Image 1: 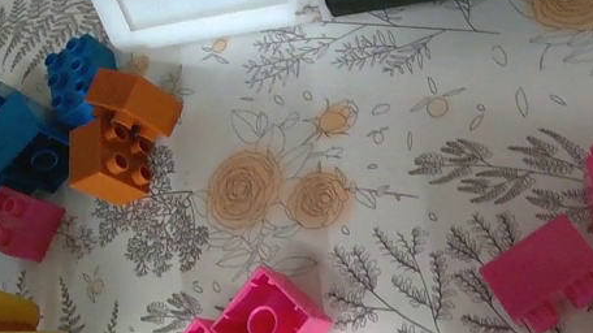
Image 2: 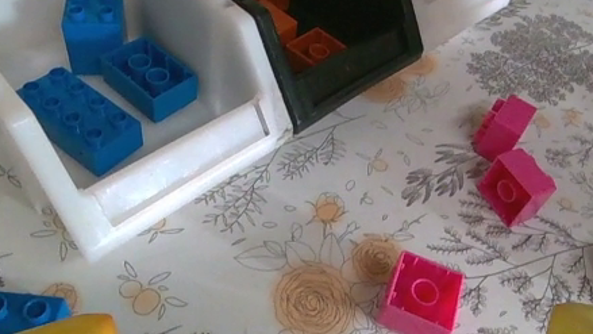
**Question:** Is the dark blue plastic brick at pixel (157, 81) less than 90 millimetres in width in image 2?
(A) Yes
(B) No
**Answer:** A

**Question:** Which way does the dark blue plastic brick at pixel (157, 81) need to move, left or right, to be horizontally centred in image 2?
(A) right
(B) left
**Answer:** A

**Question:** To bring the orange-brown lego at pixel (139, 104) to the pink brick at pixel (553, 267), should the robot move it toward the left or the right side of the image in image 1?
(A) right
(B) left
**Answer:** A

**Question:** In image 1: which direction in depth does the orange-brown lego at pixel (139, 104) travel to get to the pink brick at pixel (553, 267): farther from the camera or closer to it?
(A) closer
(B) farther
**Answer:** A

